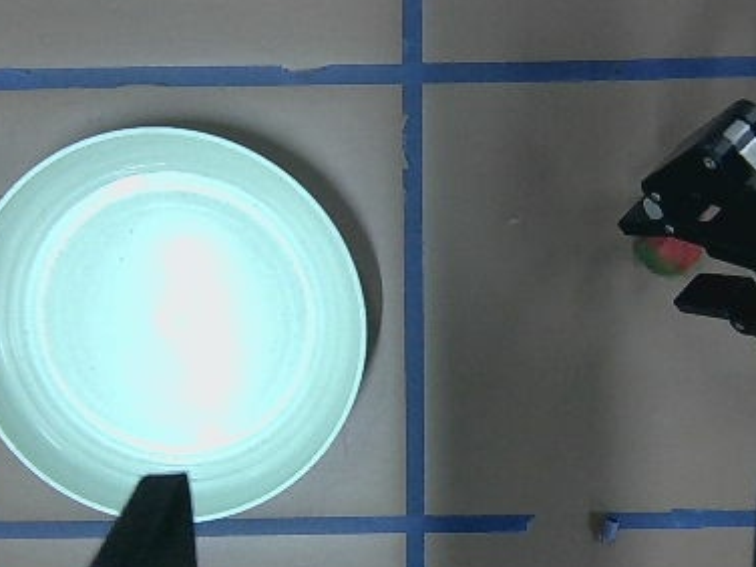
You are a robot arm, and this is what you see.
[request] Given the gripper's current pointing direction, how far ahead of the fingertips is the plate near 163,318? Reply in plain English.
[reply] 31cm more.
[request] side-to-side offset of the plate near 163,318 from fingertips
Reply in plain English.
[reply] Should be 14cm to the left.
